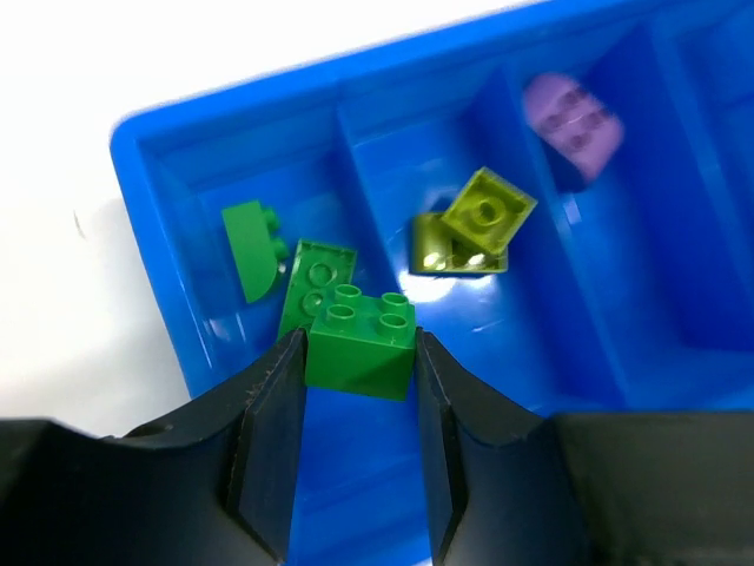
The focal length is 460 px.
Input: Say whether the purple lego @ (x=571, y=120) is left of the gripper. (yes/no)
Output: no
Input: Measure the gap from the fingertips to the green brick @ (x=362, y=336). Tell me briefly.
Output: Around 0.015 metres, I'd say.
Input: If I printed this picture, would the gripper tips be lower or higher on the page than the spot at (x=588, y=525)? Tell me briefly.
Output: In the picture, the gripper tips appear higher than the spot at (x=588, y=525).
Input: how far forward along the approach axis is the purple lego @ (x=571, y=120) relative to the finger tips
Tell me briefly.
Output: 0.133 metres along the approach axis.
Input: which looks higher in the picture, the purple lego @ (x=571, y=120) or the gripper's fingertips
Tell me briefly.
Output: In the picture, the purple lego @ (x=571, y=120) appears higher than the gripper's fingertips.
